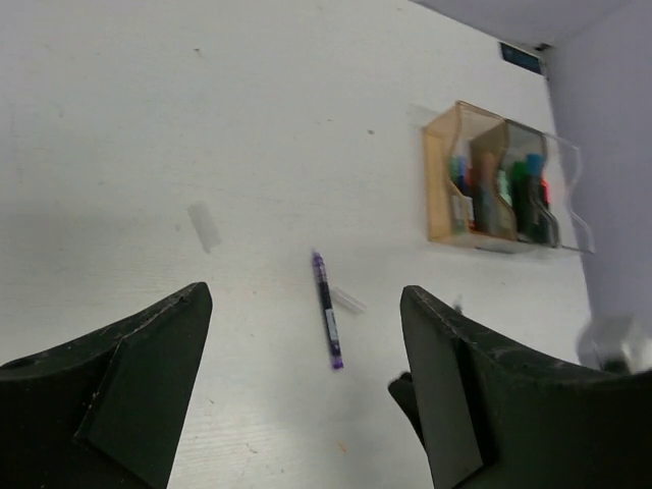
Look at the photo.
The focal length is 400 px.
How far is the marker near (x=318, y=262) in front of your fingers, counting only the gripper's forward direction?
16.2 centimetres
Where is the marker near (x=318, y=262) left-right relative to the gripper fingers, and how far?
right by 0.4 centimetres
